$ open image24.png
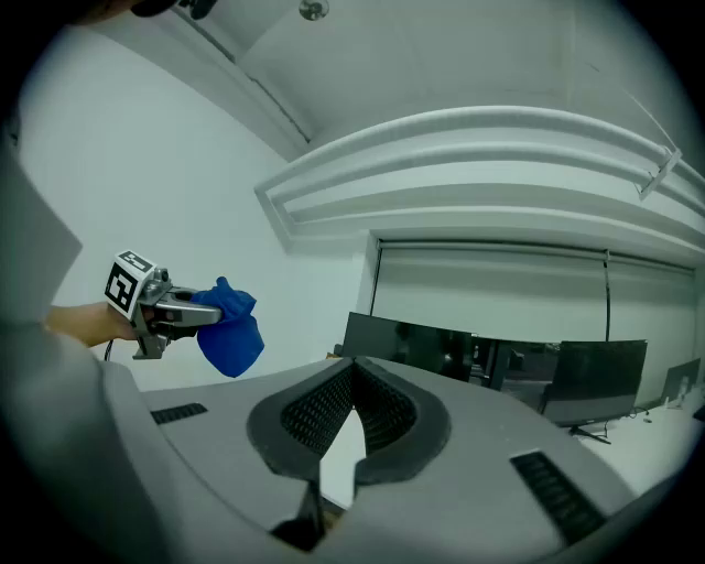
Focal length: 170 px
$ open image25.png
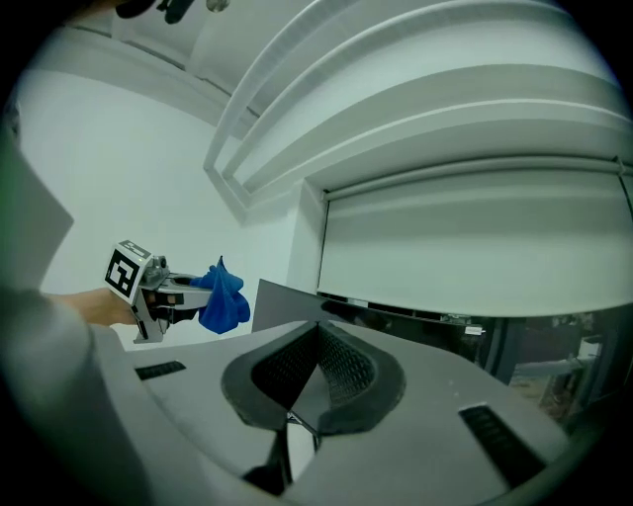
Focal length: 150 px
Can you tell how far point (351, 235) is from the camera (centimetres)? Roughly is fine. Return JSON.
{"result_cm": 80}
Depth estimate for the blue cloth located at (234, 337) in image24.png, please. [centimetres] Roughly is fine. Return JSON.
{"result_cm": 22}
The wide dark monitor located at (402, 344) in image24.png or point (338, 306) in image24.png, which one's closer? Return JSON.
{"result": "wide dark monitor located at (402, 344) in image24.png"}
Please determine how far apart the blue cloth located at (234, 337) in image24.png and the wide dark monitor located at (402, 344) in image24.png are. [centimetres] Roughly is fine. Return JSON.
{"result_cm": 70}
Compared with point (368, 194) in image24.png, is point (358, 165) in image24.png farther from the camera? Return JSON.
{"result": false}
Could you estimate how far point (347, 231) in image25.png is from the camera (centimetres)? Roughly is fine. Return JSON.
{"result_cm": 82}
